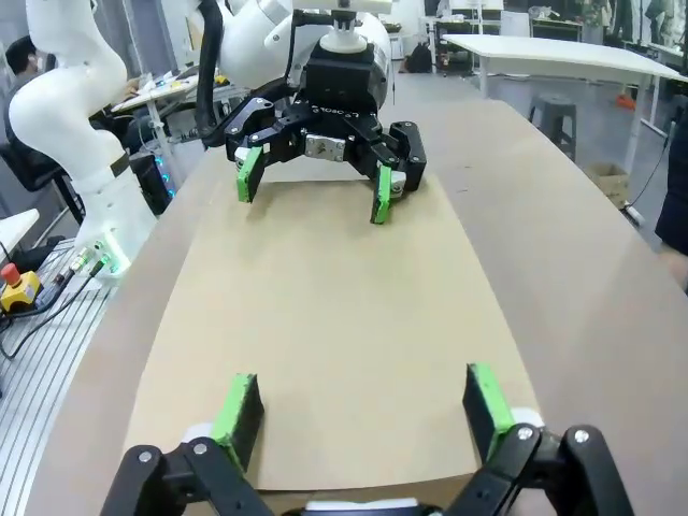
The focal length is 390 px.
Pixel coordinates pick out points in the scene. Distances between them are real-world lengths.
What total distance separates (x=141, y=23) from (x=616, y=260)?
18.043 ft

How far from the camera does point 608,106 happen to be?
2945 mm

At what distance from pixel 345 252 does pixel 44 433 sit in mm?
518

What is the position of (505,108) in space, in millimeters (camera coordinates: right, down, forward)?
(315, -310, 672)

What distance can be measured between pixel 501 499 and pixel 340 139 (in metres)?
0.275

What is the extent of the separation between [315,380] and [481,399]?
0.219 feet

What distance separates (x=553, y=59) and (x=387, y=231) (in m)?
1.402

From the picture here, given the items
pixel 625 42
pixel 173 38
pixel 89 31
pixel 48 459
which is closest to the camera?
pixel 48 459

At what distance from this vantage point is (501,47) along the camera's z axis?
4.224ft

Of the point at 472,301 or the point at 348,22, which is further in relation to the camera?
the point at 348,22

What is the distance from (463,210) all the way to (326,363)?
314 millimetres

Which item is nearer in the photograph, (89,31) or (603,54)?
(89,31)

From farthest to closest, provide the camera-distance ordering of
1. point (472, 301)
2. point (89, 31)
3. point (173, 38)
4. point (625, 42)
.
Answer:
point (173, 38)
point (625, 42)
point (89, 31)
point (472, 301)

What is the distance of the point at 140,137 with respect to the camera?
6.747 feet

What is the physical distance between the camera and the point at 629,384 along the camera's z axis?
22.3cm

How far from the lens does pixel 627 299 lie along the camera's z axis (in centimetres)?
28.3

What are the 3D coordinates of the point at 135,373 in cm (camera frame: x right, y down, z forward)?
(-18.3, 9.3, 30.0)

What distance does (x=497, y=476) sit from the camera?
8.2cm

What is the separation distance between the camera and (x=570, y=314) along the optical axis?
28.4cm

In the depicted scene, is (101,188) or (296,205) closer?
(296,205)

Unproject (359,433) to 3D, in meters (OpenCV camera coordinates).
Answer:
(0.005, 0.061, 0.133)

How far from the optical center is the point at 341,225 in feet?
0.847

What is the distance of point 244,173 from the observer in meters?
0.253
